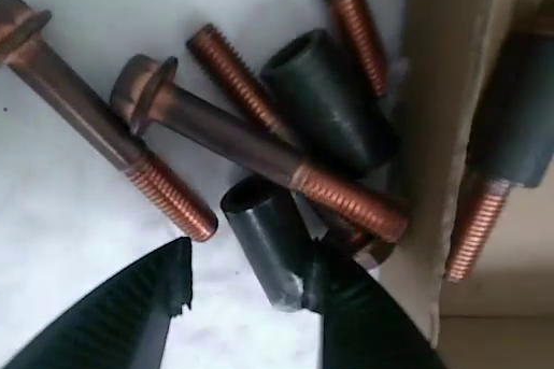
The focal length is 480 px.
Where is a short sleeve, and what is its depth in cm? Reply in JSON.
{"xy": [273, 235], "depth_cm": 14.0}
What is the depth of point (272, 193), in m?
0.14
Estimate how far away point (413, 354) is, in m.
0.09
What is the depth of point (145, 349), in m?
0.10
